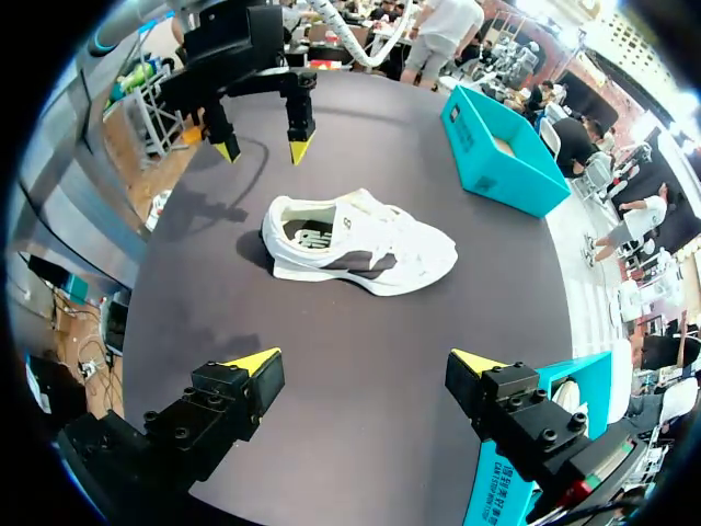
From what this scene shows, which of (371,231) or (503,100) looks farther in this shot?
(503,100)

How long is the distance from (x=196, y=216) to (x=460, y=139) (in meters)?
0.626

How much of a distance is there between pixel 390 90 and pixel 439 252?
2.241 ft

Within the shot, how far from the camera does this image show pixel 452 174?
0.497 metres

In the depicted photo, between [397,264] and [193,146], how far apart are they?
80.98 inches

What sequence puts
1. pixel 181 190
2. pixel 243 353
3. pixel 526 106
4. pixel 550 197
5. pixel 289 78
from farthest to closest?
1. pixel 526 106
2. pixel 550 197
3. pixel 181 190
4. pixel 243 353
5. pixel 289 78

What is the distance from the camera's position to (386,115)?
0.548m

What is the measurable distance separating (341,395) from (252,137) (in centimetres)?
55.2

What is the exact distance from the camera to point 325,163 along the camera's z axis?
0.429 meters

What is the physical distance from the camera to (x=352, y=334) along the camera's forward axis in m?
0.318

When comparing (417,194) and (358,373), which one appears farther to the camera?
(417,194)

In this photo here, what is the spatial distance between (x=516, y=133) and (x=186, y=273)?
1.026 m

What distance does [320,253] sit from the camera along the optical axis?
0.886 feet

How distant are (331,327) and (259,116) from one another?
556 millimetres

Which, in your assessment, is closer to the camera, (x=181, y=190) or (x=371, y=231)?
(x=371, y=231)

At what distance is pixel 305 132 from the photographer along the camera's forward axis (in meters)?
0.184

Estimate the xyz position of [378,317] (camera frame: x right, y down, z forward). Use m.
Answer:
(0.018, 0.070, 0.335)

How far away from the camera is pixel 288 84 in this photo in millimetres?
137

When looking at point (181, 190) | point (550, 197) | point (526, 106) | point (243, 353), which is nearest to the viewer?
point (243, 353)

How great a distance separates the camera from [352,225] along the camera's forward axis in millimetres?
267

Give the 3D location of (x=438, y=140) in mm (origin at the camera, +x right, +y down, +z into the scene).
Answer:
(200, -357, 547)

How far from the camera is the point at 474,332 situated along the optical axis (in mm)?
357

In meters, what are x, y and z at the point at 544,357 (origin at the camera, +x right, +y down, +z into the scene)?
(0.392, 0.194, 0.367)
